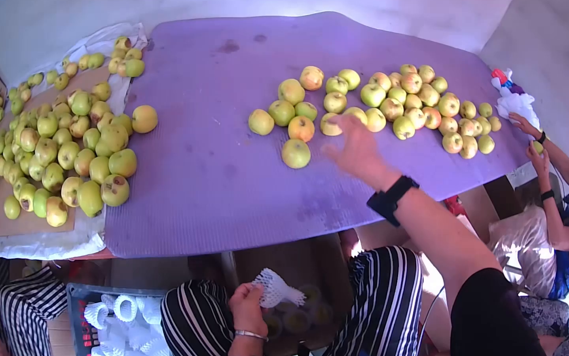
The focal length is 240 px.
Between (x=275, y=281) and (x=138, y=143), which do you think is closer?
(x=275, y=281)

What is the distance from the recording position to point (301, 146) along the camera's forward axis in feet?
1.560

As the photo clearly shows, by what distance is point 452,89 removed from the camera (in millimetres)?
720

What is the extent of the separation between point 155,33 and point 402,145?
36.36 inches

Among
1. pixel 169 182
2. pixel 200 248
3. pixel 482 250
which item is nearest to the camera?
pixel 482 250

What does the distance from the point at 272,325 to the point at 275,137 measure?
0.556 metres

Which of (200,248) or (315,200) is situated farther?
(315,200)

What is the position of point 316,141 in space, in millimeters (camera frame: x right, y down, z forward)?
(70, -80, 523)

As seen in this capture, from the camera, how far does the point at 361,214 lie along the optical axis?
0.458 meters

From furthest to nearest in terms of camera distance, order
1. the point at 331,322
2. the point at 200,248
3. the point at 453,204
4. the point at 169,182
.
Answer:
1. the point at 453,204
2. the point at 331,322
3. the point at 169,182
4. the point at 200,248

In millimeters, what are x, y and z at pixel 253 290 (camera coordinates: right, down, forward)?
(-56, 196, 391)

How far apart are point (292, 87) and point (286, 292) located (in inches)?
17.44

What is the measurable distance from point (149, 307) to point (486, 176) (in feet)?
3.359

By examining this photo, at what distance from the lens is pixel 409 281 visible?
37.5 cm

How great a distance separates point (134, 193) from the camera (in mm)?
427

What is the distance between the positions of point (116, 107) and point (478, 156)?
3.565 ft

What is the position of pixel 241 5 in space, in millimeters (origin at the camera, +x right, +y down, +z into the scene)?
(-175, -631, 724)

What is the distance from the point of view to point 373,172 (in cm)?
32.9

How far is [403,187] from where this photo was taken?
1.007 feet

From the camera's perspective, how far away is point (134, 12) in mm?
589

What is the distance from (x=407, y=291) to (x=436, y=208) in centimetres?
19.2

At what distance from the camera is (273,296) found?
0.393 metres
